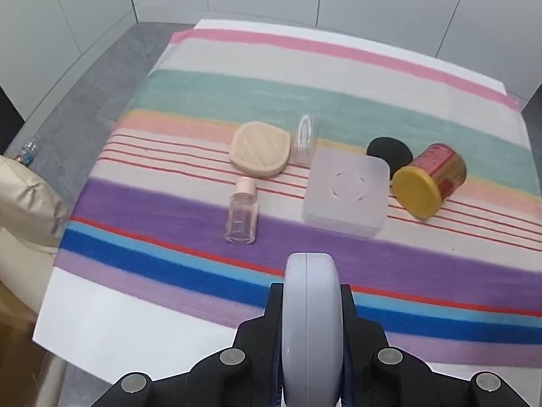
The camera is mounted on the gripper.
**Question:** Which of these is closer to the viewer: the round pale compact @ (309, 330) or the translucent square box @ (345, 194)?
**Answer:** round pale compact

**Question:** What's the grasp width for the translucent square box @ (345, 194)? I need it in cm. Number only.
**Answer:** 8.0

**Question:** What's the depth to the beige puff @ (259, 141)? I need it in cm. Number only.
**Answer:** 33.4

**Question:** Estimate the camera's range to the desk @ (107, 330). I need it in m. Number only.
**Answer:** 0.249

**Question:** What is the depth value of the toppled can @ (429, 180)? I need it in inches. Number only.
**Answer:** 11.1

